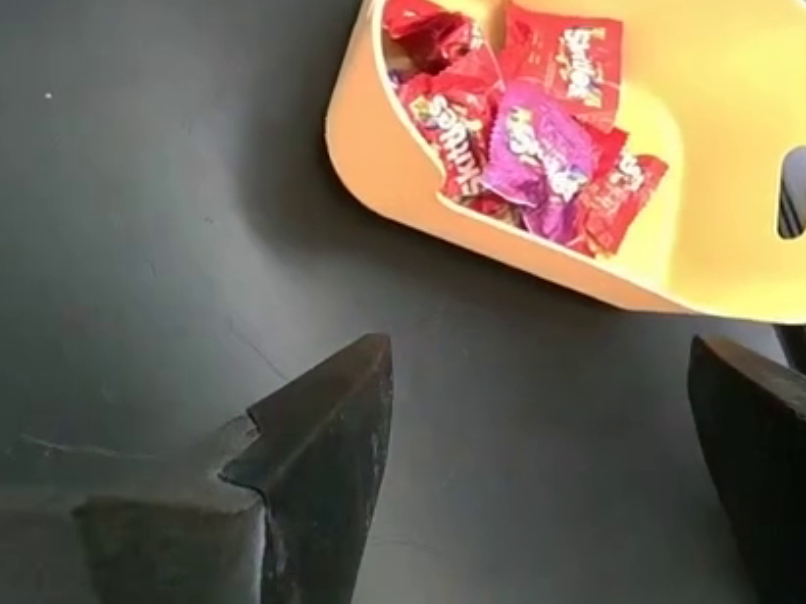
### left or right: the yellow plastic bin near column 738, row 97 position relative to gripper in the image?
right

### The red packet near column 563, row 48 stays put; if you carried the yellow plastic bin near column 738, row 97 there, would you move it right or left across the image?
left

